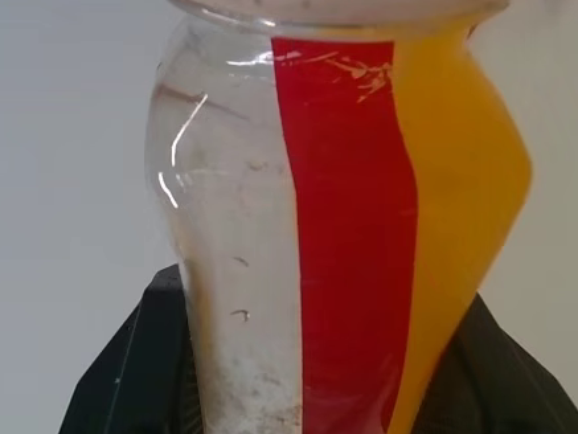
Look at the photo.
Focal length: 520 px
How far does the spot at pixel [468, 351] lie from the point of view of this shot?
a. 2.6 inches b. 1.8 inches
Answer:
a
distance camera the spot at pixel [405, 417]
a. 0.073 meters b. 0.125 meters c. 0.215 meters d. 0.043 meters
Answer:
a
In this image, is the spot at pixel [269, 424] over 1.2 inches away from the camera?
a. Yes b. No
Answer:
a
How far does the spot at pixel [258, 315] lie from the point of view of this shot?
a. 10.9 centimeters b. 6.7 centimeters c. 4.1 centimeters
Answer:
b
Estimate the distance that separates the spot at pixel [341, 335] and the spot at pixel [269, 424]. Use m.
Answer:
0.018 meters
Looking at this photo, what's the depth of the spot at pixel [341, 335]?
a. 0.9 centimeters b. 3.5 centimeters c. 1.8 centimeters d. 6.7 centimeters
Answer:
d
